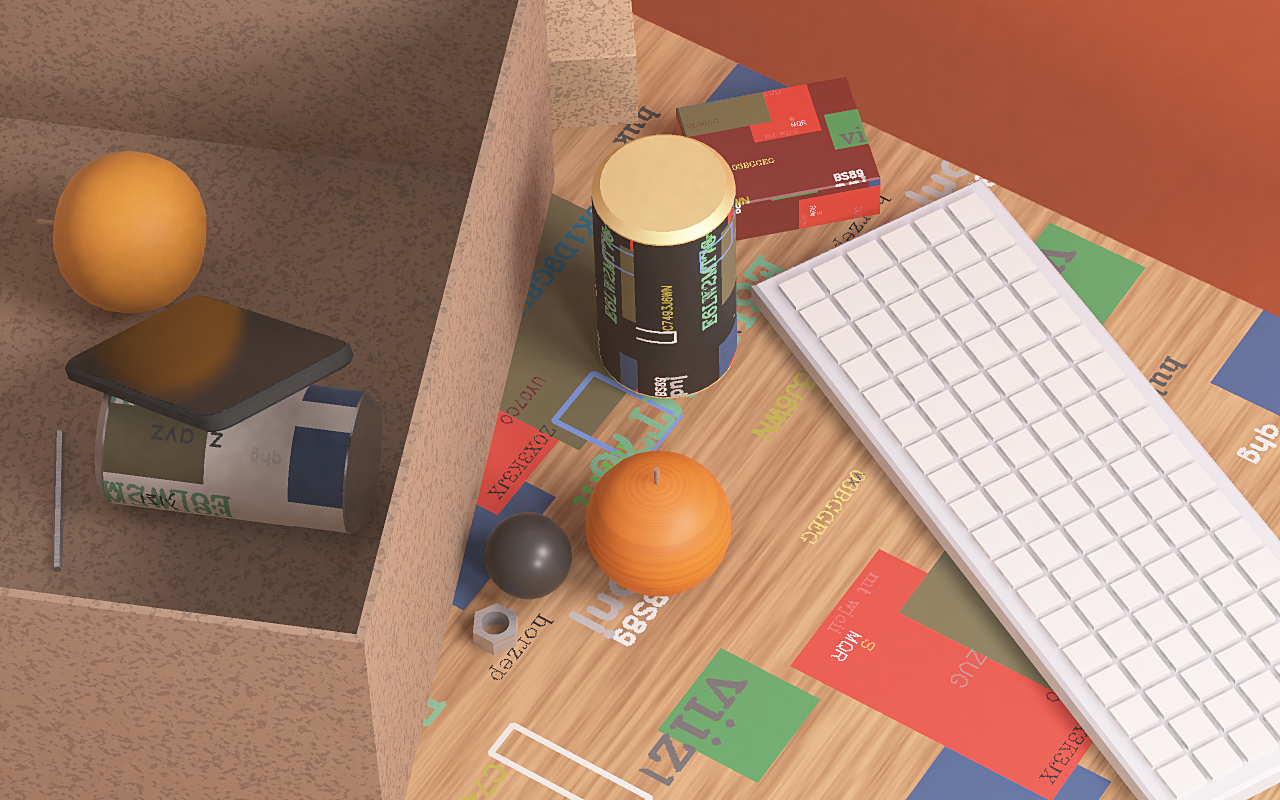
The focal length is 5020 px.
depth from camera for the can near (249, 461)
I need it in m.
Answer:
It's roughly 2.28 metres from the lens.
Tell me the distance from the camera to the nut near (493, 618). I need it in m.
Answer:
It's roughly 2.29 metres from the lens.
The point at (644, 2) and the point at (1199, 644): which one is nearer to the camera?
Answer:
Looks like the point at (1199, 644).
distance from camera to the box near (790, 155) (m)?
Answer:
2.43 metres, roughly.
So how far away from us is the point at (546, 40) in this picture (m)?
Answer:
2.37 metres.
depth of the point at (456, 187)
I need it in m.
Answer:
Estimated at 2.45 metres.
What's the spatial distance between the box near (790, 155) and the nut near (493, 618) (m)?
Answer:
About 0.29 metres.
